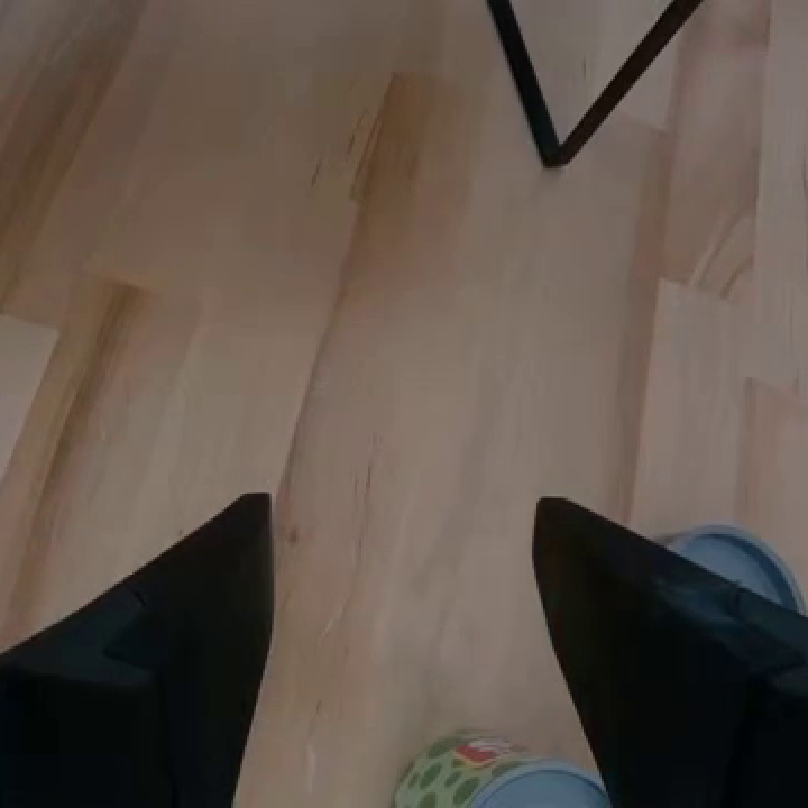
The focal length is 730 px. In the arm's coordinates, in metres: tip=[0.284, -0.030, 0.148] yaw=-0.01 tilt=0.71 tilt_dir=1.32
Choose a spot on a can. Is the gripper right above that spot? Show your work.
Can: pixel (474, 773)
Spot straight below the gripper: (293, 611)
Gap right in the picture ≈ 0.050 m
Gap up in the picture ≈ -0.048 m
Picture right, in the arm's axes = (cos(yaw), sin(yaw)) = (cos(-0.01), sin(-0.01)) = (1.000, -0.010)
Picture up, in the arm's axes = (-sin(yaw), cos(yaw)) = (0.010, 1.000)
Move = gap right * picture right + gap up * picture up = 0.050 * (1.000, -0.010) + (-0.048) * (0.010, 1.000) = (0.050, -0.049) m
New position = tip + move = (0.284, -0.030) + (0.050, -0.049) = (0.334, -0.079) m
Length of the move = sqrt(0.050^2 + (-0.049)^2) = 0.070 m
Lined up (within 0.02 m)? 0.070 >= 0.02, so no
